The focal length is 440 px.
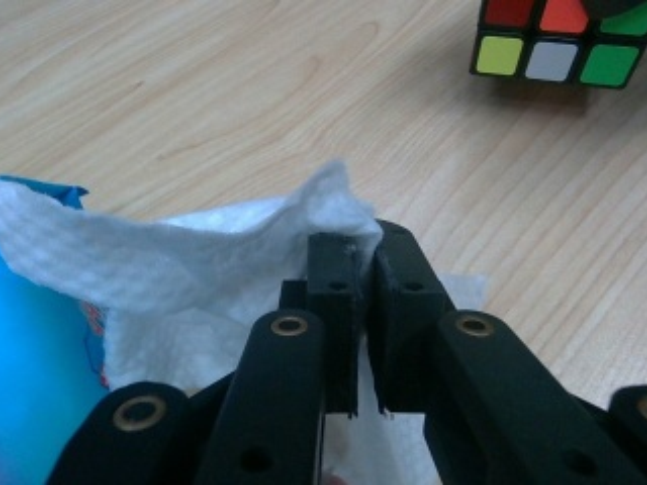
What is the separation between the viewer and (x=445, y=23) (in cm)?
23.6

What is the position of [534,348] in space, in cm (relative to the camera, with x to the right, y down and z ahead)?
(6.6, 3.3, 13.8)

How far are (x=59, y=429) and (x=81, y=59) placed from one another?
0.754ft

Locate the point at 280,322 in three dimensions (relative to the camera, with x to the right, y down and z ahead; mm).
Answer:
(-7, 13, 72)

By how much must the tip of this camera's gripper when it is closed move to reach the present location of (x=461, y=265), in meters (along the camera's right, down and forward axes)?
(0.041, 0.001, 0.042)

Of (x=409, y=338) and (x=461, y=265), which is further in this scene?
(x=461, y=265)

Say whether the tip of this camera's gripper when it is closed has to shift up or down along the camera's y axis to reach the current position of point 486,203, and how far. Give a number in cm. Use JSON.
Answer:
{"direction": "up", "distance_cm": 2.3}

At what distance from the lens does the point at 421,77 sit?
213 mm

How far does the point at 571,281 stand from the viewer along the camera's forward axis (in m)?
0.149

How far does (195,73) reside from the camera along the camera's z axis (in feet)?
0.761

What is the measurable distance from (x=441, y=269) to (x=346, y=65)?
124 millimetres

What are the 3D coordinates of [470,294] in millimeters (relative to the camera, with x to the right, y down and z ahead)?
(49, 17, 149)

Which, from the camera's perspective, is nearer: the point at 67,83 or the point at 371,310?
the point at 371,310

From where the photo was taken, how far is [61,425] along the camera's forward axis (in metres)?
0.096

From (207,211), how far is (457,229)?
94mm

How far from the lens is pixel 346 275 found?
8.2 cm

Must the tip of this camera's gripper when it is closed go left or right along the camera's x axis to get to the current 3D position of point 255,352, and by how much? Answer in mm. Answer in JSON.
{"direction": "left", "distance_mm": 17}

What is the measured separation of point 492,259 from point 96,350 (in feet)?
0.416

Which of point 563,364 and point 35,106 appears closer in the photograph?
point 563,364

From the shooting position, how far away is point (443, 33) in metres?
0.232

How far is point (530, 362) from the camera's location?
0.062 metres

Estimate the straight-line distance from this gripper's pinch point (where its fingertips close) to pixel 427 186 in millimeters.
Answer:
77

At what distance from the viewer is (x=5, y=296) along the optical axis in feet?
0.330

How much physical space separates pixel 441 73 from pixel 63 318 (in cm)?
19.1

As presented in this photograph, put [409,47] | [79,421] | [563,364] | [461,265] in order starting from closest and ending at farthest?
[79,421] → [563,364] → [461,265] → [409,47]

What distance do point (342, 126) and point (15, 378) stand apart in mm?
154

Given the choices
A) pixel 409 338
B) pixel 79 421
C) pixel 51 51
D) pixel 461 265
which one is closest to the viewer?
pixel 409 338
